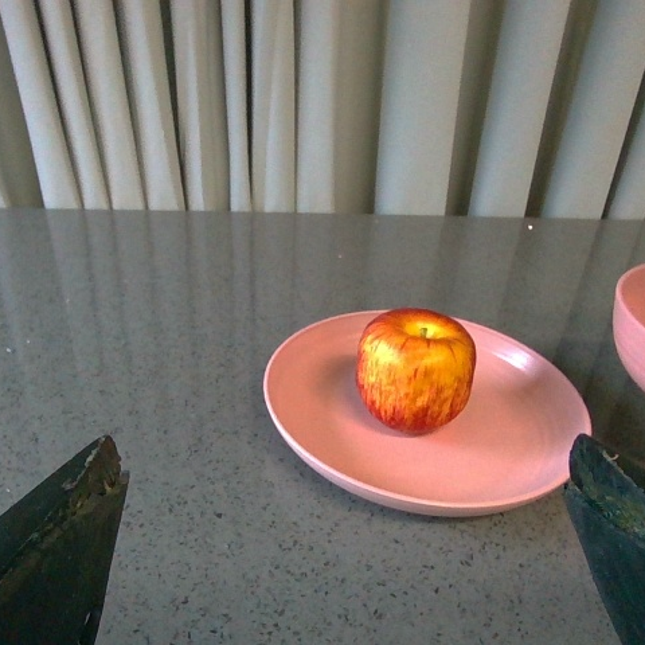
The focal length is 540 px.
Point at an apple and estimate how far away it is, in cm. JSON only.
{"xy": [415, 370], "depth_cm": 29.2}
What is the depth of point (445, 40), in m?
0.602
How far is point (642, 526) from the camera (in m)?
0.079
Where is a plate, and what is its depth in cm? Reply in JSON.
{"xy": [491, 449], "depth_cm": 31.7}
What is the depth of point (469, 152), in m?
0.703
